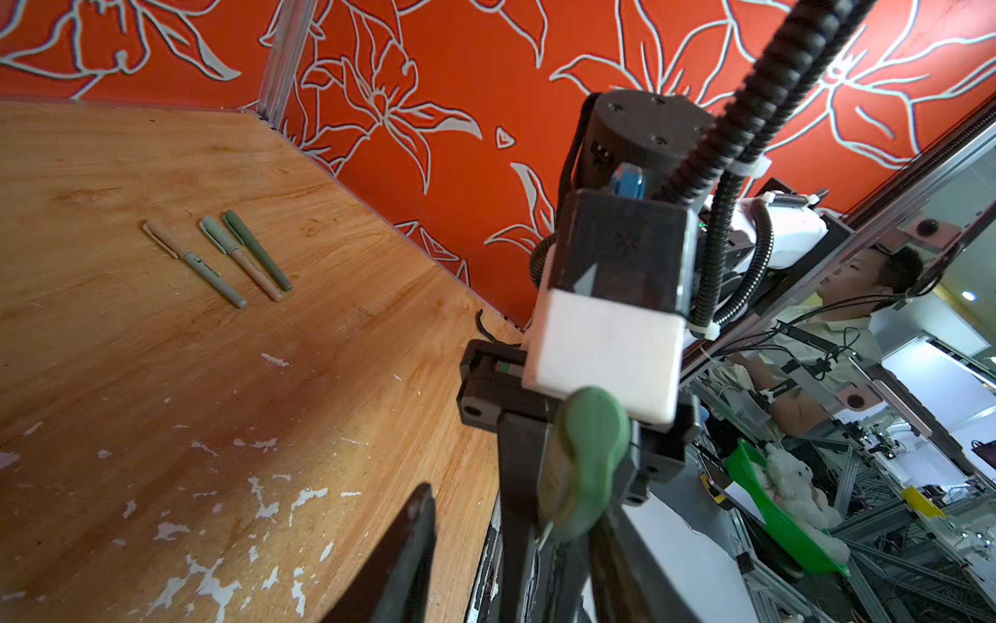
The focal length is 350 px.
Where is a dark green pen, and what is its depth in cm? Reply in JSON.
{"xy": [230, 217], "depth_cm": 45.6}
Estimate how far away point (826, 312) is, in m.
0.659
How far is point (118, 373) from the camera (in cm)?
28.8
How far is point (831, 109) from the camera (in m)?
0.545
